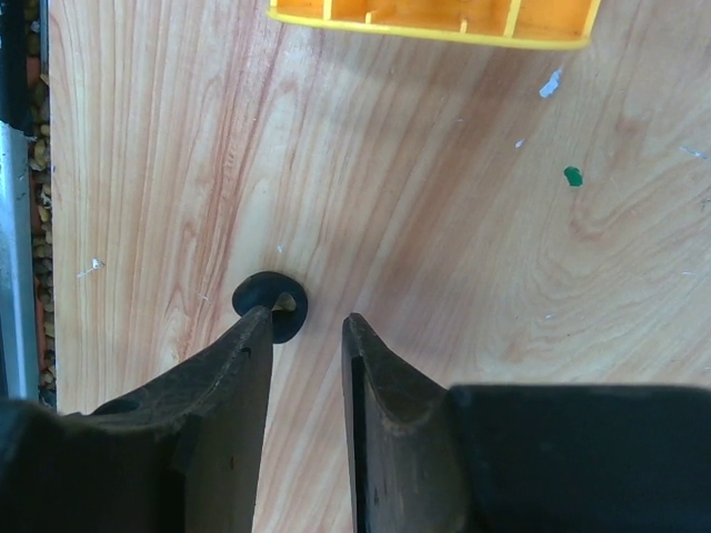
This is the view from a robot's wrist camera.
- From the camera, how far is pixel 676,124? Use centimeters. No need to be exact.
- Around 12 centimeters
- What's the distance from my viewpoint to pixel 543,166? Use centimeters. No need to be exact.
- Around 13 centimeters
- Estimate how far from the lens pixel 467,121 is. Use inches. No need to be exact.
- Around 5 inches
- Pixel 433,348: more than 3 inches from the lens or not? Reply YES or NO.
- YES
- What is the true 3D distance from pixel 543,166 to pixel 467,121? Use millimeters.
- Around 24 millimeters
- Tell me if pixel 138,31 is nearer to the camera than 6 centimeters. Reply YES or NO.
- NO
